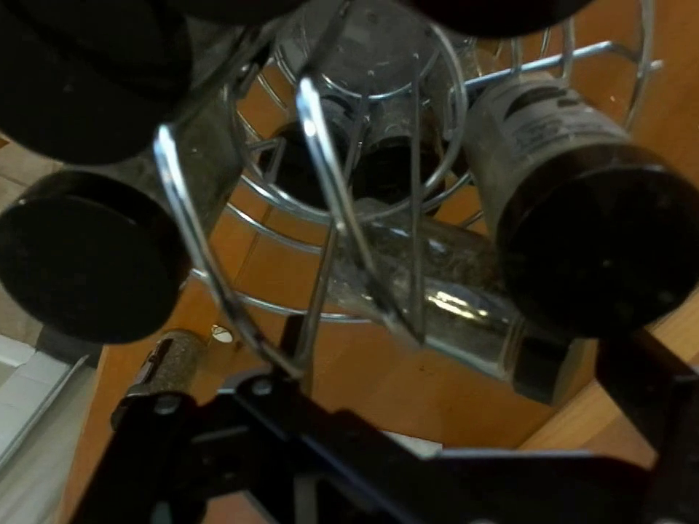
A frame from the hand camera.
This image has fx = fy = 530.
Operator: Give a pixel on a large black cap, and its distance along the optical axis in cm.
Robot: (604, 240), 12.0 cm
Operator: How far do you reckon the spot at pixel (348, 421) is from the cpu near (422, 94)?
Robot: I can't spot any cpu.
